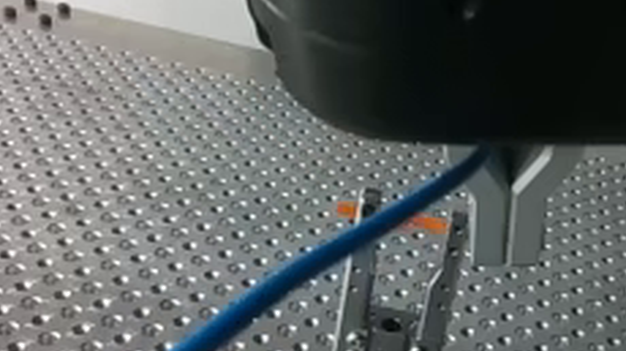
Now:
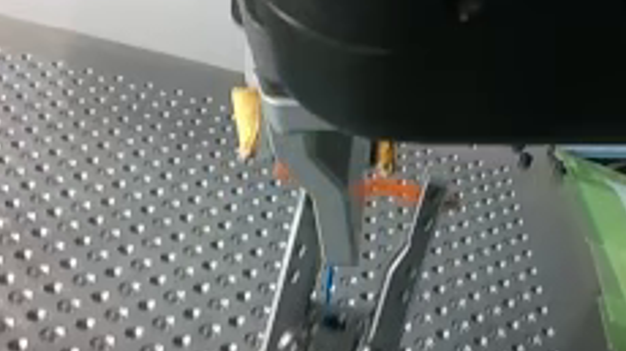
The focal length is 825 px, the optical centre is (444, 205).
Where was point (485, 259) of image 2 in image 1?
[593, 255]
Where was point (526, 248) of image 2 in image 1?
out of view
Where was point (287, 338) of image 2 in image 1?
[352, 336]
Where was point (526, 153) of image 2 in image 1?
out of view
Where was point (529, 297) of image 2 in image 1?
out of view
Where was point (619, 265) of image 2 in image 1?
out of view
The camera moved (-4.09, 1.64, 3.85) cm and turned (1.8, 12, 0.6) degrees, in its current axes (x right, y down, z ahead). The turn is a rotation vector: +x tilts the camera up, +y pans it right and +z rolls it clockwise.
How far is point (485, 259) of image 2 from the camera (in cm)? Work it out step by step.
Match in image 1: (593, 255)
Lens distortion: small
Corrected for the turn = (593, 255) rotated by (-1.8, -12, -0.6) degrees = (419, 280)
Shift in x = 419 - 485 = -66 px
Pixels from centre = 419 - 444 = -25 px
Depth = (focal length * move right - pixels from centre * move ahead) / shift = (825 * (-4.09) - (-25) * 3.85) / (-66) = (-3374.25 - (-96.25)) / (-66) = -3278 / (-66) = 49.7 cm
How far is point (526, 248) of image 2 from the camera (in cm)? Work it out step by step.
Match in image 1: out of view, so can't triangulate
Depth by eye ~ 52.1 cm
